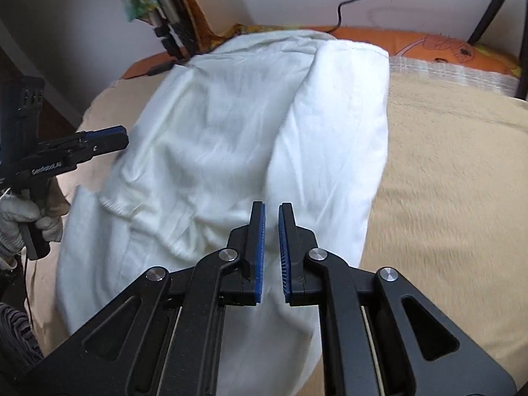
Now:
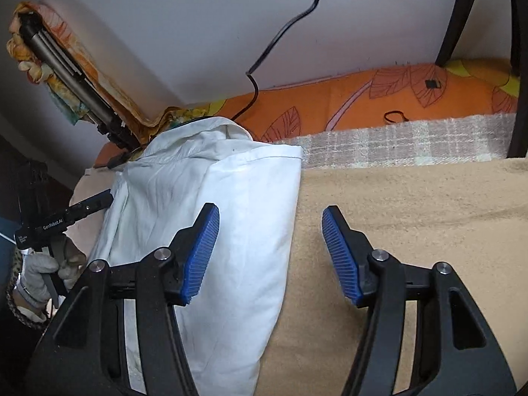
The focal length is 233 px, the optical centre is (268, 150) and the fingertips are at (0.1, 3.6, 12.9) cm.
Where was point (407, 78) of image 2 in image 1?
[448, 44]
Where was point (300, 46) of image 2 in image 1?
[381, 0]
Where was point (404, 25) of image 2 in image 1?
[453, 9]
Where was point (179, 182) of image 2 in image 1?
[275, 65]
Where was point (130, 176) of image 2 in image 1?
[200, 65]
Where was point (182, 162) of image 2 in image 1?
[275, 54]
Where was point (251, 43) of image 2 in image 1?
out of view
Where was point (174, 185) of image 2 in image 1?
[270, 67]
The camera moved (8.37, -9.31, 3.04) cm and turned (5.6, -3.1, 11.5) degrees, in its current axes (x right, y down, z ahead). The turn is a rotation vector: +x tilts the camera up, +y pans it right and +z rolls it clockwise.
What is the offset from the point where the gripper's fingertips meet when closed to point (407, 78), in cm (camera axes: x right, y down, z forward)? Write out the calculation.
Same point in image 1: (448, 44)
Lens distortion: too large to triangulate
Estimated depth ≈ 17.5 cm
Right of the camera ≈ 12.6 cm
Down from the camera ≈ -6.6 cm
From the fingertips = (right, down, depth) - fingertips = (12.6, -6.6, 17.5) - (0.1, 3.6, 12.9) = (12.5, -10.2, 4.6) cm
Between the fingers? no
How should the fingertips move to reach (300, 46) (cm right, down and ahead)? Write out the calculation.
Same point in image 1: (381, 0)
Lens distortion: too large to triangulate
Estimated depth ≈ 19.7 cm
Right of the camera ≈ 3.0 cm
Down from the camera ≈ -9.6 cm
From the fingertips = (right, down, depth) - fingertips = (3.0, -9.6, 19.7) - (0.1, 3.6, 12.9) = (2.9, -13.2, 6.8) cm
Between the fingers? no
